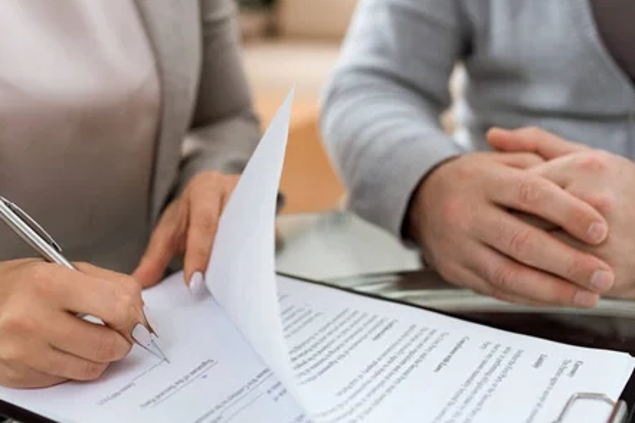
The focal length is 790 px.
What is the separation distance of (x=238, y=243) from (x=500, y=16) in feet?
1.81

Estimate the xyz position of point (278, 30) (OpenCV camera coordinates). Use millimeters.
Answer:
(-219, -1015, 4413)

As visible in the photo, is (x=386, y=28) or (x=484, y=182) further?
(x=386, y=28)

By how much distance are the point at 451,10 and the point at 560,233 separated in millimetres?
405

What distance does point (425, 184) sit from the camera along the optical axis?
753mm

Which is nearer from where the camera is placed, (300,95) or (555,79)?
(555,79)

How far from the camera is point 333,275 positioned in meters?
0.75

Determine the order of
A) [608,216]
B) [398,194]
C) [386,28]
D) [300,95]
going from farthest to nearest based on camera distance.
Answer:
[300,95] → [386,28] → [398,194] → [608,216]

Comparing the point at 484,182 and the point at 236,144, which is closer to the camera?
the point at 484,182

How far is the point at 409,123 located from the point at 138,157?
29cm

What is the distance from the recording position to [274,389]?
465mm

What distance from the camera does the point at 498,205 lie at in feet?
2.24

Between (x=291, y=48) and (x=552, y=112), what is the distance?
318cm

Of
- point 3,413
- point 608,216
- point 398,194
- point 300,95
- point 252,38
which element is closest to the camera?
point 3,413

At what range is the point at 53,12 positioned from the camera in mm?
761

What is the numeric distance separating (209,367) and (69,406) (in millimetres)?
87

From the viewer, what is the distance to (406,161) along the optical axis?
0.78 metres

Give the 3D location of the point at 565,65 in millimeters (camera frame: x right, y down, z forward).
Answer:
(276, -163, 889)

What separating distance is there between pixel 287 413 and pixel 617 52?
633 millimetres

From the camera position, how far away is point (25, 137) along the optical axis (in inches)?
28.9

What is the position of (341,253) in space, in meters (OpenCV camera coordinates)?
(0.03, 0.04, 0.83)

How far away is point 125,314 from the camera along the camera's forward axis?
470 millimetres

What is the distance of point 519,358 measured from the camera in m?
0.51
